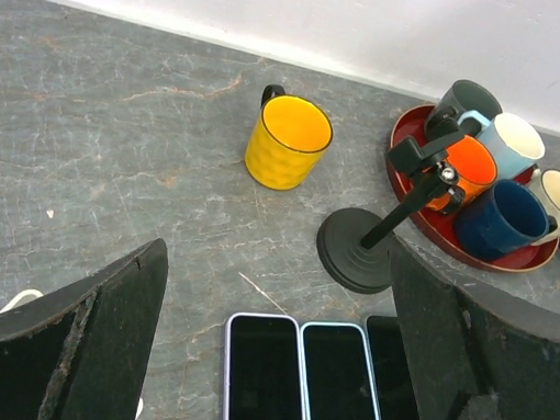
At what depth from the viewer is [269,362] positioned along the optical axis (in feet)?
1.373

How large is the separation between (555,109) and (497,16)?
294mm

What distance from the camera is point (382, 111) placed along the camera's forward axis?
70.0cm

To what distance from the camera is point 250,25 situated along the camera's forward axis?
2.163 ft

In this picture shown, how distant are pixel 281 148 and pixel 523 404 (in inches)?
16.39

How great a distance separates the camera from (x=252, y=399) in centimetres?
39.6

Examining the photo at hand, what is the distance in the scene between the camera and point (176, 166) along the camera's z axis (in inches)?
20.11

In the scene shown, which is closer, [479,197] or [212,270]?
[212,270]

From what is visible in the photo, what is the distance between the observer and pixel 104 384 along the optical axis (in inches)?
3.87

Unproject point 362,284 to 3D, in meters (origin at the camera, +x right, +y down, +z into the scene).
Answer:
(0.095, 0.085, 0.497)

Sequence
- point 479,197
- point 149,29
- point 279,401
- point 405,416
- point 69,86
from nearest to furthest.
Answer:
point 279,401 < point 405,416 < point 69,86 < point 479,197 < point 149,29

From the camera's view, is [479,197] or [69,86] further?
[479,197]

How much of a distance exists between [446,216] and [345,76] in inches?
11.28

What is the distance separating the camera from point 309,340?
0.443m

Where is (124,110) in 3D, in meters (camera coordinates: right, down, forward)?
(-0.192, -0.123, 0.527)

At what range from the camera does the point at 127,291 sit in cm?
11.2

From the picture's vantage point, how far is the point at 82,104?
0.510 meters

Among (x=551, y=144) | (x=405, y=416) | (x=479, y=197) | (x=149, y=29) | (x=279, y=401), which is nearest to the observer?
(x=279, y=401)

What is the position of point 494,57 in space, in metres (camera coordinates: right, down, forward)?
(0.373, -0.265, 0.731)

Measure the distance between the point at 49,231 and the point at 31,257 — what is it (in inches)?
1.18

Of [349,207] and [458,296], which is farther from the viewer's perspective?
[349,207]

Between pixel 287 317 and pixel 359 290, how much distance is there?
10.2 cm
